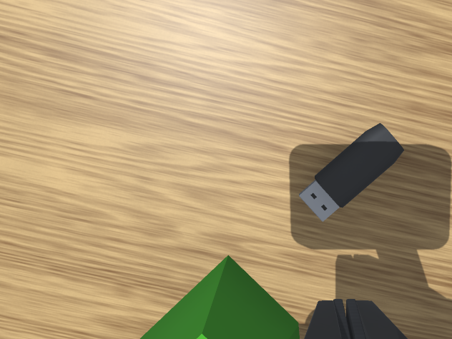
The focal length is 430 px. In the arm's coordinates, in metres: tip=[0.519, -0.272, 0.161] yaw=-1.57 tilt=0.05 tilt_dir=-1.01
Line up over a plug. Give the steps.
Plug: pixel (352, 171)
Where the gripper would land: (316, 217)
Offset right in the image: about 0.013 m
Offset up in the image: about 0.020 m
Image right, in the arm's axes = (cos(yaw), sin(yaw)) = (cos(-1.57), sin(-1.57)) = (0.001, -1.000)
Image up, in the arm's axes = (-sin(yaw), cos(yaw)) = (1.000, 0.001)
Move = offset right * image right + offset up * image up = 0.013 * (0.001, -1.000) + 0.020 * (1.000, 0.001) = (0.020, -0.013) m
Goal = tip + move = (0.519, -0.272) + (0.020, -0.013) = (0.539, -0.285) m
Distance to move = sqrt(0.020^2 + (-0.013)^2) = 0.024 m
Already lined up (within 0.02 m)? 0.024 >= 0.02, so no
